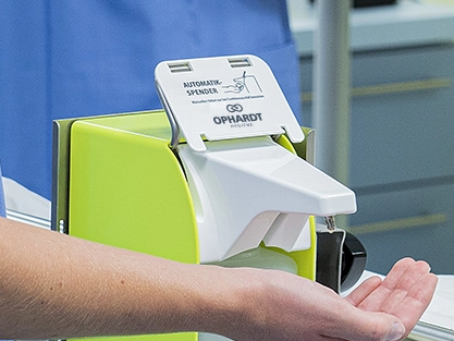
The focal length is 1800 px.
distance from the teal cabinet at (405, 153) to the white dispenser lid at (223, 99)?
1.8 m
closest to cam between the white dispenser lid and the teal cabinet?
the white dispenser lid
